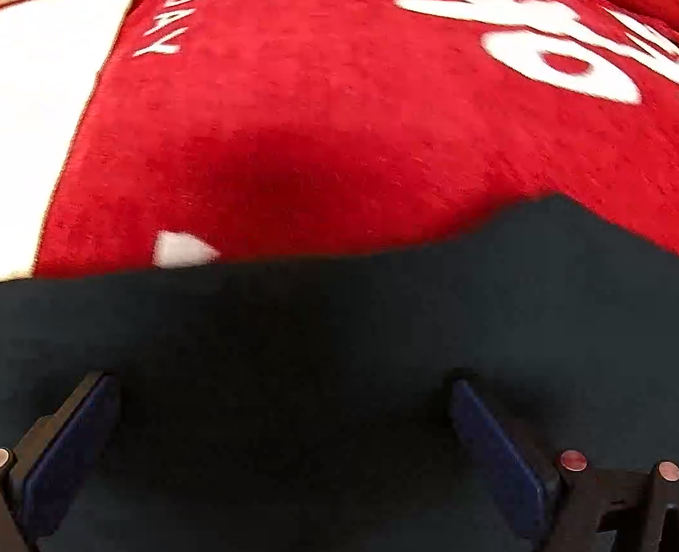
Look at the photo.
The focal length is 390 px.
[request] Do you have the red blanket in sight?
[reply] Yep
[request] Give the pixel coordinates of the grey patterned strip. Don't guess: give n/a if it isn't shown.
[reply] n/a
